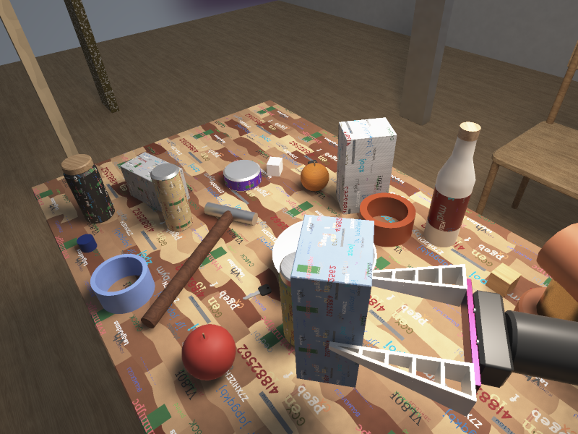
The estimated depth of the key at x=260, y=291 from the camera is 0.677 m.
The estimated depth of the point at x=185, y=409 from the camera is 0.535 m.
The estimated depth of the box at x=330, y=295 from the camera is 0.330 m.
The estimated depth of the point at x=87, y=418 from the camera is 1.290 m.
